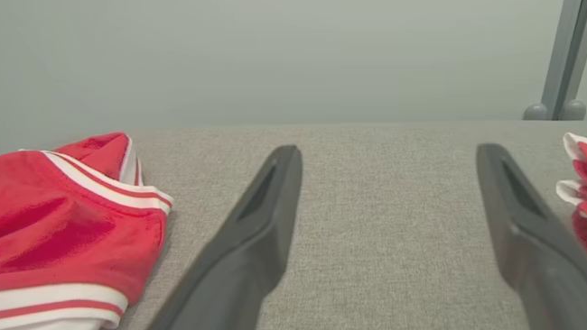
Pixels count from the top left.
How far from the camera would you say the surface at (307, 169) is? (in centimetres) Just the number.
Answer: 36.8
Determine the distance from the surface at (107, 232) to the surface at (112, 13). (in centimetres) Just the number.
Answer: 49.3
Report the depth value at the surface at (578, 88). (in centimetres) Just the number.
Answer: 66.3
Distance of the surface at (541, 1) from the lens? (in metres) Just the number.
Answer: 0.583
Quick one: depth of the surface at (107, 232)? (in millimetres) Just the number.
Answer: 298
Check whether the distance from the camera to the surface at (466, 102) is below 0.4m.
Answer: Nope.
